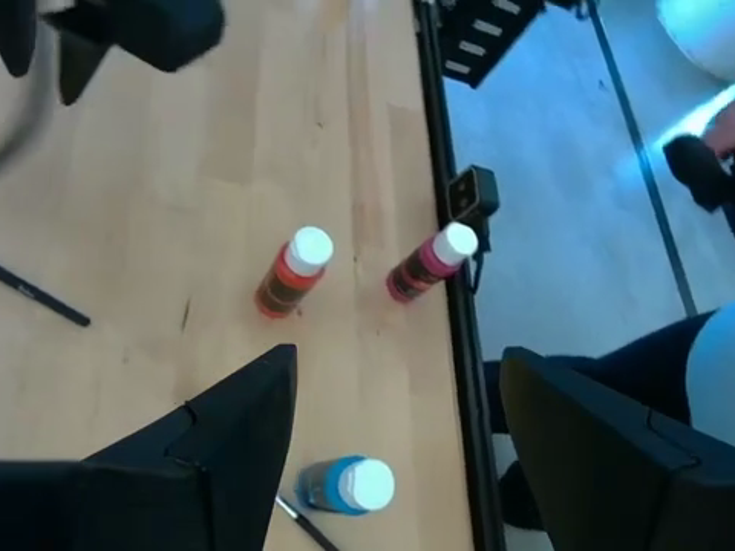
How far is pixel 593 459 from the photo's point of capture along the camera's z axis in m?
0.07

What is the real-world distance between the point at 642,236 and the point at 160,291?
7.120 ft

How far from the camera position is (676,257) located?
213.1 cm

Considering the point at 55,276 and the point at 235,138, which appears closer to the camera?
the point at 55,276

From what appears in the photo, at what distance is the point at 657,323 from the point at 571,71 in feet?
4.13

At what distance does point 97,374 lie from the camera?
1.069 ft

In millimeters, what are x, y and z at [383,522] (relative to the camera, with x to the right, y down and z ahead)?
(12, 185, 367)

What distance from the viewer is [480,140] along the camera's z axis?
6.220ft

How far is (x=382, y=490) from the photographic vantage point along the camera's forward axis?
0.27 meters

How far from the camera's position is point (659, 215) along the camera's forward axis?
2.21 m

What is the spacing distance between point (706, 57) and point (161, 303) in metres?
3.61

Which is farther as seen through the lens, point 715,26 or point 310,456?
point 715,26

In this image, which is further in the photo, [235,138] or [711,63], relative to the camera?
[711,63]

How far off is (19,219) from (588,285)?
1.83 meters

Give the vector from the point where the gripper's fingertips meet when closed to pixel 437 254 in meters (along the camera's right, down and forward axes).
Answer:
(0.046, -0.036, 0.274)

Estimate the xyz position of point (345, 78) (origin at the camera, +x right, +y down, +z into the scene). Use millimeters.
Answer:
(-24, -211, 531)

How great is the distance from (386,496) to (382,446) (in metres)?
0.12

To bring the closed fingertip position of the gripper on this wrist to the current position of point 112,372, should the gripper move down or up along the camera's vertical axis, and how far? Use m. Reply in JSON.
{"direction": "down", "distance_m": 0.046}

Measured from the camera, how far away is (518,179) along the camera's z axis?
189.5 cm

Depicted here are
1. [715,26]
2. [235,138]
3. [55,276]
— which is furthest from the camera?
[715,26]

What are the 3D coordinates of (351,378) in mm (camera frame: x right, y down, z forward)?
(-13, 84, 401)

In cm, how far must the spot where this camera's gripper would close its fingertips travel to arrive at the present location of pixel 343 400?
29.4

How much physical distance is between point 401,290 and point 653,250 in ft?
6.64

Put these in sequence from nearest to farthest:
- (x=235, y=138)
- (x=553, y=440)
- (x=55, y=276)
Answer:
1. (x=553, y=440)
2. (x=55, y=276)
3. (x=235, y=138)

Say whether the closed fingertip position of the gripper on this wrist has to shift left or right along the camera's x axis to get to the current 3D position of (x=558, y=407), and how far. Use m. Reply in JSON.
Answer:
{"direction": "right", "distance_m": 0.025}

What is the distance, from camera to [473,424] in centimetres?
42.8

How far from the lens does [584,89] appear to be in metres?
2.37
